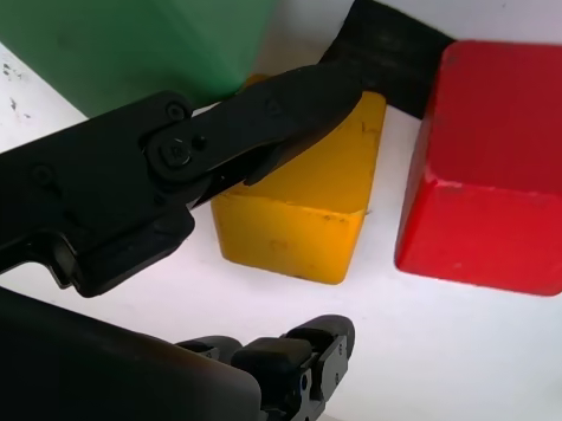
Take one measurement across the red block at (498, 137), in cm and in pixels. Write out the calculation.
True span ~ 6.5 cm
Opposite edges: (491, 286), (503, 43)
Span in the image = sqrt((503 - 491)**2 + (286 - 43)**2) = 243 px
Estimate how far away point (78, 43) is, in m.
0.098
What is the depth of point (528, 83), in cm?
11.3
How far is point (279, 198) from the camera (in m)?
0.131
